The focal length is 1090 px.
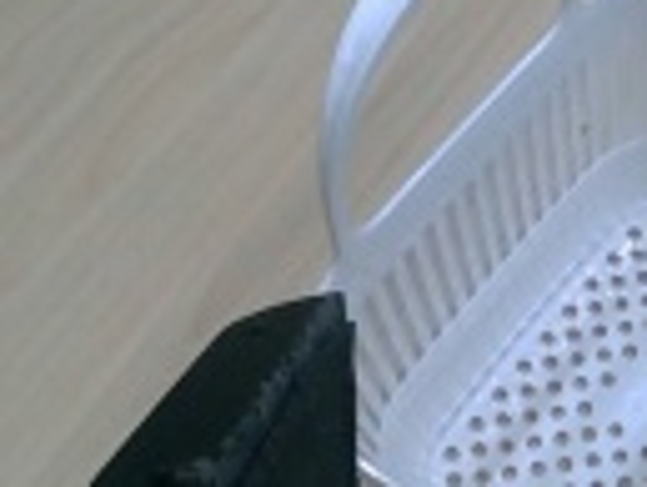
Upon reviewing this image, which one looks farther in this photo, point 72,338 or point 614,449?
point 72,338

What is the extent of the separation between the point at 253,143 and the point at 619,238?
137 mm

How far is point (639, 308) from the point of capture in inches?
13.35

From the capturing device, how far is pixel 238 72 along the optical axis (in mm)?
425

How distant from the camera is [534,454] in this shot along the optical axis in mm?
324

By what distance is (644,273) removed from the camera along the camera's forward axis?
1.134ft

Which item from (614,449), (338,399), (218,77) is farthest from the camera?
(218,77)

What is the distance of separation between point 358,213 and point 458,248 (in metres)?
0.093

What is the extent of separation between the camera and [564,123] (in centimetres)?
30.5

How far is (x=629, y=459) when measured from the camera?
316mm

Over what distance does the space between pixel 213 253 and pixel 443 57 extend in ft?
0.365

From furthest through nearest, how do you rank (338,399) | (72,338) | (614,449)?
(72,338)
(614,449)
(338,399)

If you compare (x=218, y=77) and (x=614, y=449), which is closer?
(x=614, y=449)

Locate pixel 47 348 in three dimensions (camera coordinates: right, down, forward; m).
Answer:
(-0.086, 0.035, 0.385)

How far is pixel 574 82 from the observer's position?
294 millimetres

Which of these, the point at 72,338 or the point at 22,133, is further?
the point at 22,133

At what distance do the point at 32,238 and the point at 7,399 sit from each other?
5.9cm

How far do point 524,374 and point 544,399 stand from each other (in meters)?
0.011

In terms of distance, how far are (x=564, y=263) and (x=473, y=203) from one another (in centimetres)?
7.0

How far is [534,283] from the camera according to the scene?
1.121 ft

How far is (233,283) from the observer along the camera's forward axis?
381mm

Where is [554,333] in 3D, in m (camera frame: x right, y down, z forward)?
(0.074, 0.029, 0.342)

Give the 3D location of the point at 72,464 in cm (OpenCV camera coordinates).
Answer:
(-7.5, 6.9, 36.2)
